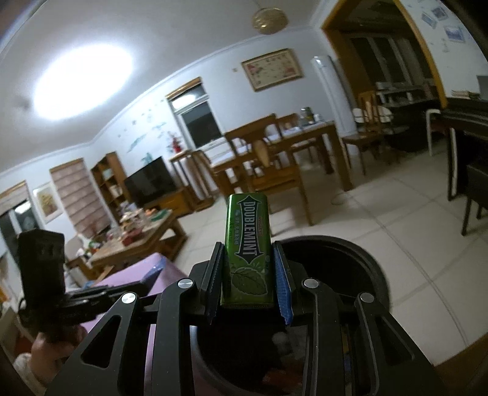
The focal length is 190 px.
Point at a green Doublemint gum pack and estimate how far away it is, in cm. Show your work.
Position in the image: (249, 241)
Endpoints: (224, 250), (271, 250)
Size in the image = 271 - 224 = 47 px
Actual size ≈ 2.8 cm
Distance from the camera = focal length * actual size / size in the image = 190 * 2.8 / 47 = 11.3 cm
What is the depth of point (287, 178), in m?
1.55
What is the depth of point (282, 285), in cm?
8.5
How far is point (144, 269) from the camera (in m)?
0.47
